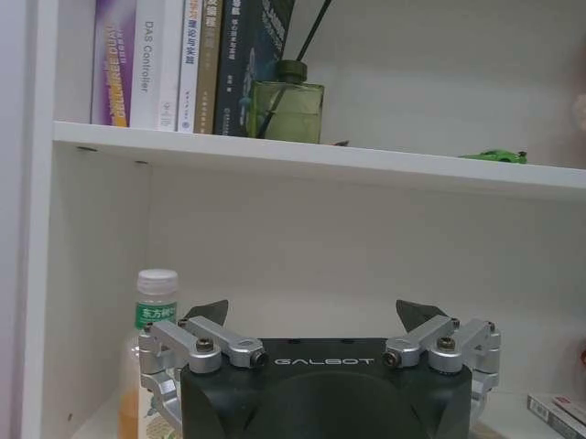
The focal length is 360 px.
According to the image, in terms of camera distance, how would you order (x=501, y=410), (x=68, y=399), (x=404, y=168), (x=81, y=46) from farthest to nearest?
(x=501, y=410)
(x=68, y=399)
(x=81, y=46)
(x=404, y=168)

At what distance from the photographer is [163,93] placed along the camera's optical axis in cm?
38.4

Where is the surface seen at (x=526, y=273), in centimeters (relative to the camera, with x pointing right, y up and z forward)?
(38.1, -8.0, 58.8)

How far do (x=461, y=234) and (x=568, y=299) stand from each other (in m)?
0.212

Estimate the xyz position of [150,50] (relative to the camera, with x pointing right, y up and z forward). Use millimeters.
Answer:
(-153, 186, 386)

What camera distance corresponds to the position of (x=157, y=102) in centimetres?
38.9

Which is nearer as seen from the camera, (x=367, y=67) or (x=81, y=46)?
(x=81, y=46)

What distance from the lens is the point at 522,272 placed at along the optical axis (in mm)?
587

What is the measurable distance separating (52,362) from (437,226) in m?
0.539

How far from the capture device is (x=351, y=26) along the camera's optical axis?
22.07 inches

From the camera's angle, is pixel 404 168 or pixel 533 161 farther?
pixel 533 161

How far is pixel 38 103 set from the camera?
1.086 ft

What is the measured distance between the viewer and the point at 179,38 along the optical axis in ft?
1.245

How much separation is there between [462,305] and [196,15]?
561 mm

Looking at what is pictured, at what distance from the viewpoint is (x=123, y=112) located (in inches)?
15.41

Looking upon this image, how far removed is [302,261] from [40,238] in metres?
0.354

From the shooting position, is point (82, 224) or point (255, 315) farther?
point (255, 315)

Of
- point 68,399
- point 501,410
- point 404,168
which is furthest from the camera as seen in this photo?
point 501,410

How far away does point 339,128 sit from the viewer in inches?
22.51

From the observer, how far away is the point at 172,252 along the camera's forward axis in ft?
1.902

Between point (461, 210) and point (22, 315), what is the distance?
2.425 feet

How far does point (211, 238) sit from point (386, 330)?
324mm

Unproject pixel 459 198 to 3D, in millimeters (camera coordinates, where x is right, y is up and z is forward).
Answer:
(266, 42, 577)
